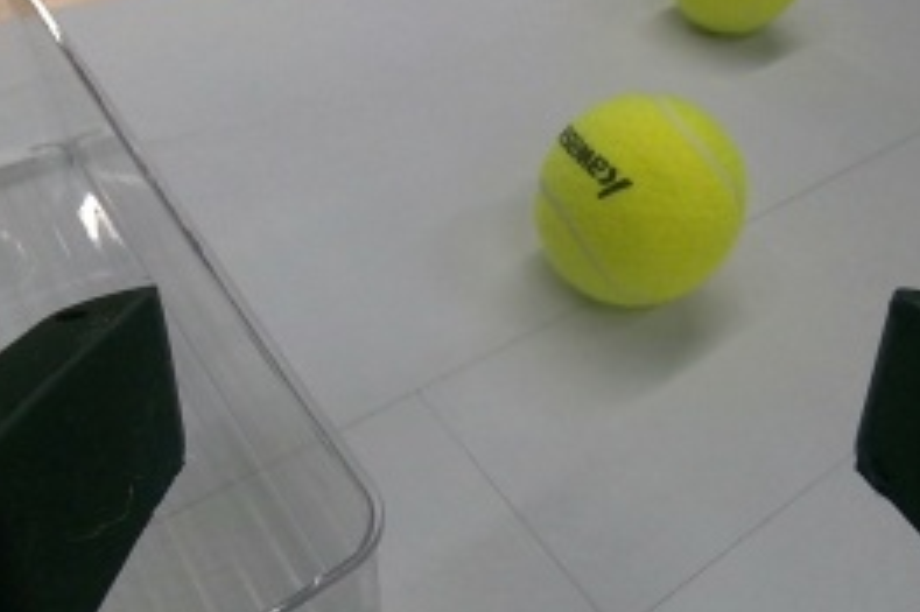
Question: Width across the tennis ball seen at (638,204), please. Answer in inches.
Answer: 2.4 inches

Question: Estimate depth: the tennis ball seen at (638,204). Answer in inches.
Answer: 8.6 inches

